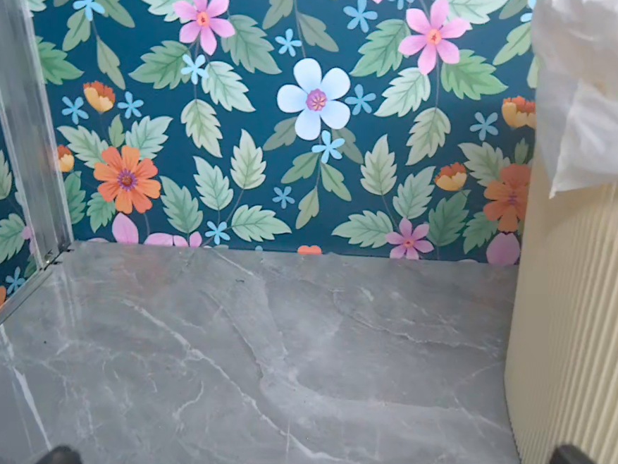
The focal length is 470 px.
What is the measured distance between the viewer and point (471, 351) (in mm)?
452

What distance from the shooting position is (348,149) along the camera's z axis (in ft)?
1.90

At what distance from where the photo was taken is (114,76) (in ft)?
1.86

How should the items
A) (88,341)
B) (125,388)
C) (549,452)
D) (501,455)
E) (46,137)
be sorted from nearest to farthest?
(549,452)
(501,455)
(125,388)
(88,341)
(46,137)

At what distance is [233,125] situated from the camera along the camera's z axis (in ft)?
1.90

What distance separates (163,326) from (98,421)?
0.11 m

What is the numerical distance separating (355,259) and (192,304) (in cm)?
20.5

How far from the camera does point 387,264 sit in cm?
58.7

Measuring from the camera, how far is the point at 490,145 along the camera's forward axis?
559 millimetres

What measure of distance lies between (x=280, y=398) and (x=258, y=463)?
6.0 centimetres

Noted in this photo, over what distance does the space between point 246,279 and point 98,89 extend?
0.933 feet

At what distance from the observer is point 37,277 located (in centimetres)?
55.4

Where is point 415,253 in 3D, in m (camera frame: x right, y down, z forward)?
(0.141, 0.026, 0.627)

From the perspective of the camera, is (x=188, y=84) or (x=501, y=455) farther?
(x=188, y=84)

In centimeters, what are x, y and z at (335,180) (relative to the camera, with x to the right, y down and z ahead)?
(3.3, -6.3, 59.7)

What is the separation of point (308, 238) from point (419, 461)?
1.071 feet

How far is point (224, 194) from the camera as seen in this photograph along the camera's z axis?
617 mm

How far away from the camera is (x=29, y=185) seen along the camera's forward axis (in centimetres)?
60.1

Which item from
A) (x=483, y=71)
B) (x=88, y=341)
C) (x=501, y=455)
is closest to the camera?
(x=501, y=455)

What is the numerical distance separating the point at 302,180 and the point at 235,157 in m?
0.09

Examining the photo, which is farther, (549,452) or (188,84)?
(188,84)

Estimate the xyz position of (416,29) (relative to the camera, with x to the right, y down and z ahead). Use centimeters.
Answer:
(12.1, -21.5, 51.7)

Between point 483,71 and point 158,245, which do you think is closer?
point 483,71
